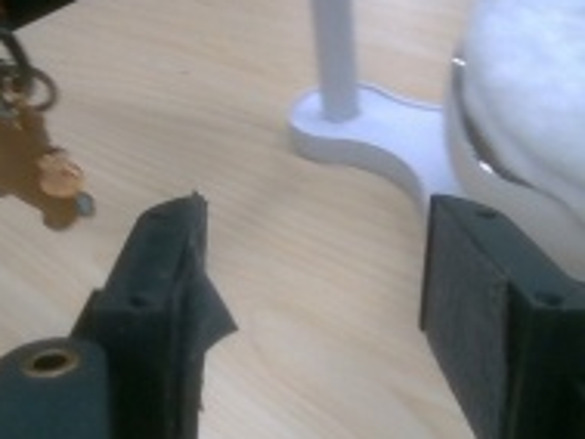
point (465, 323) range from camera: 86 millimetres.
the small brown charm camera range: 222 millimetres.
